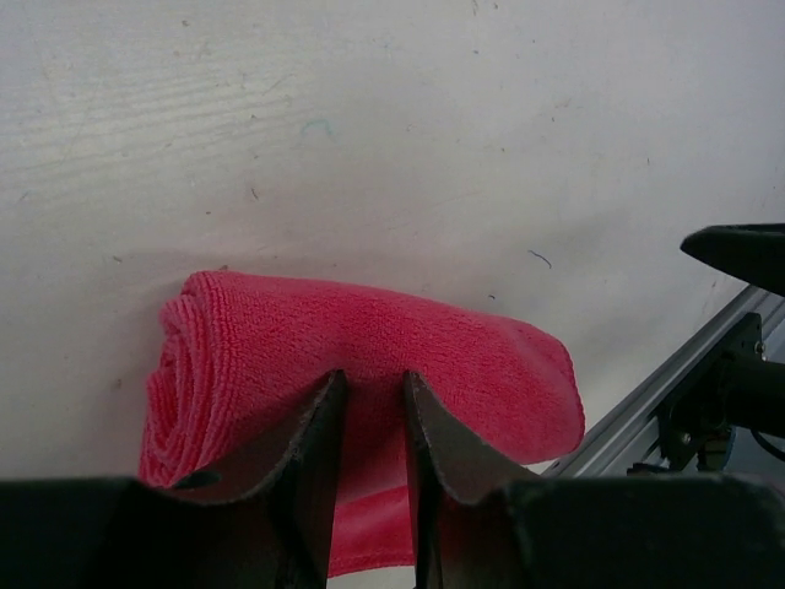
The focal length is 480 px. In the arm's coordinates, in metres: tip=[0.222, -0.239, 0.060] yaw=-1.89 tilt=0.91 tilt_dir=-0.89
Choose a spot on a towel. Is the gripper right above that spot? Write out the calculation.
Towel: pixel (252, 342)
Spot straight below the gripper: (374, 377)
Error right in the picture ≈ -0.038 m
Error up in the picture ≈ 0.015 m
Picture right, in the arm's axes = (cos(yaw), sin(yaw)) = (cos(-1.89), sin(-1.89)) = (-0.314, -0.949)
Picture up, in the arm's axes = (-sin(yaw), cos(yaw)) = (0.949, -0.314)
Move = error right × picture right + error up × picture up = -0.038 × (-0.314, -0.949) + 0.015 × (0.949, -0.314) = (0.026, 0.031) m
Goal = tip + move = (0.222, -0.239) + (0.026, 0.031) = (0.248, -0.208) m
Distance to move = √(0.026² + 0.031²) = 0.040 m
Lined up (within 0.02 m)? 0.040 ≥ 0.02, so no
